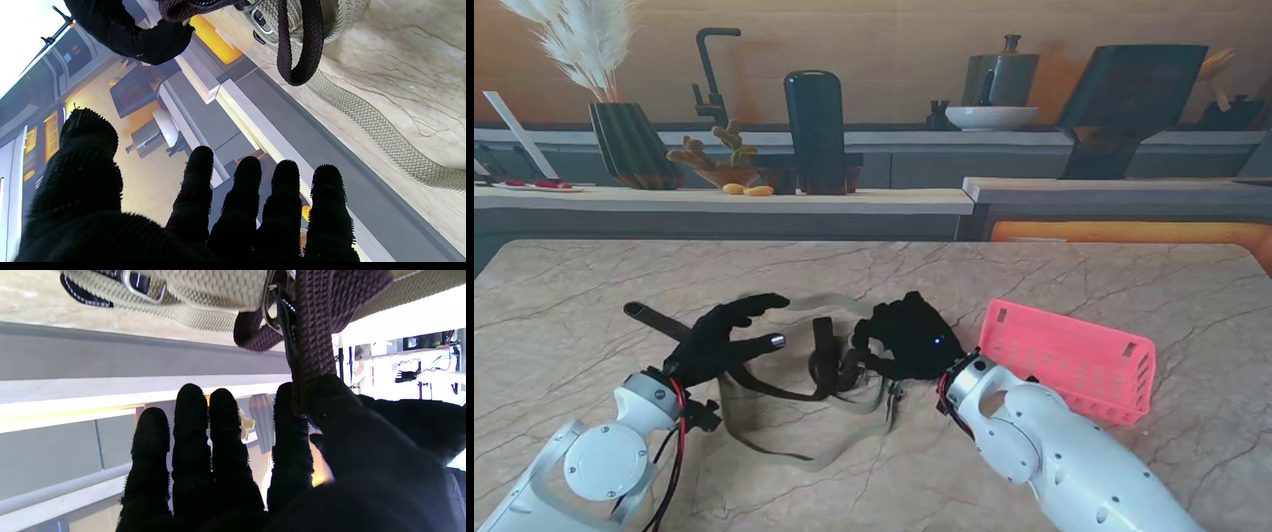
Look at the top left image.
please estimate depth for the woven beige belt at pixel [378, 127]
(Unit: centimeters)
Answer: Around 25.1 cm.
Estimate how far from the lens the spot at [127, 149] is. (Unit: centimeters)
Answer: Roughly 57.4 cm.
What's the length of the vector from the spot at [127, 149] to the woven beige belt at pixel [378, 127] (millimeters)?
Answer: roughly 580 mm
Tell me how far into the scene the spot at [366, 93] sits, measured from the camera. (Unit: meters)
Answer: Roughly 0.245 m from the viewpoint.
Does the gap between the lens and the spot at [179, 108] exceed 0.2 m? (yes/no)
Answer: yes
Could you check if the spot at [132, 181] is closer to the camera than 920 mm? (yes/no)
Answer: yes
